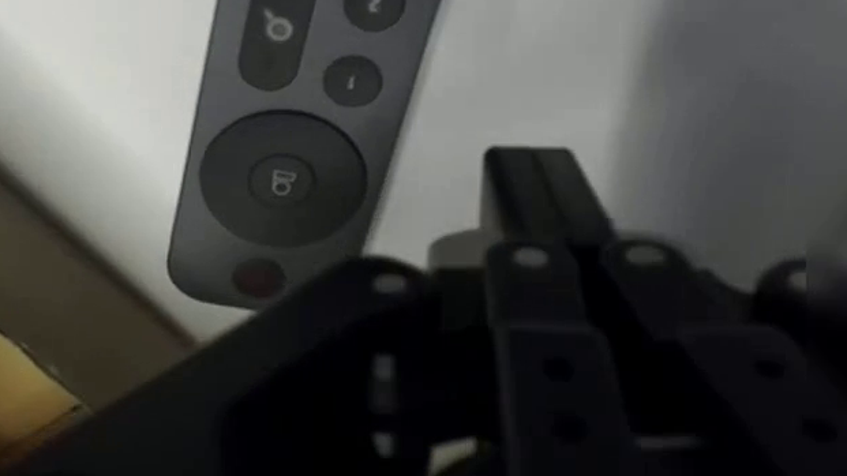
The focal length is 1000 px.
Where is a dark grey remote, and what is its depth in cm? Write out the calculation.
Location: (336, 18)
Endpoints: (215, 9), (426, 52)
Apparent size = sqrt((426 - 215)^2 + (52 - 9)^2) = 215 px
Actual size: about 4.8 cm
Depth = focal length * actual size / apparent size = 1000 * 4.8 / 215 = 22.3 cm
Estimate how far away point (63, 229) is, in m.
0.250
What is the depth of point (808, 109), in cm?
24.1
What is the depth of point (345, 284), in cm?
11.9
